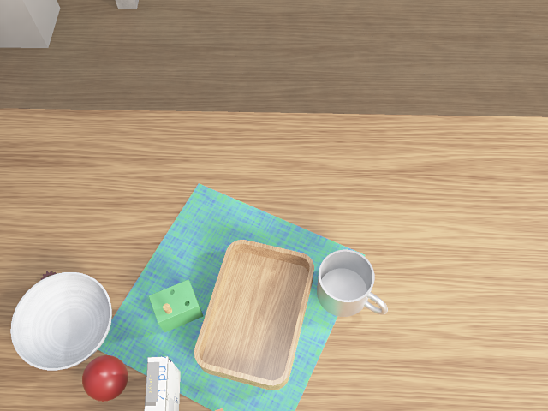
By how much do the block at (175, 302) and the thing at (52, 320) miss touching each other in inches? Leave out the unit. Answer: 2.4
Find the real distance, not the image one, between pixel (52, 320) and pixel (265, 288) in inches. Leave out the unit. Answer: 13.9
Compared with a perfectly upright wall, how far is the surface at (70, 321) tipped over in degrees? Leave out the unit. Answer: 90
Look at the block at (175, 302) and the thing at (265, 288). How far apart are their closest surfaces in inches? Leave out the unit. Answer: 0.5
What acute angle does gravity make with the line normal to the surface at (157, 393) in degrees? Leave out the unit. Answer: 0
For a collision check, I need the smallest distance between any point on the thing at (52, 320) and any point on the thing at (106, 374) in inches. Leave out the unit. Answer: 0.3
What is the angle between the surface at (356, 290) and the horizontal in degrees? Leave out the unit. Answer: 0
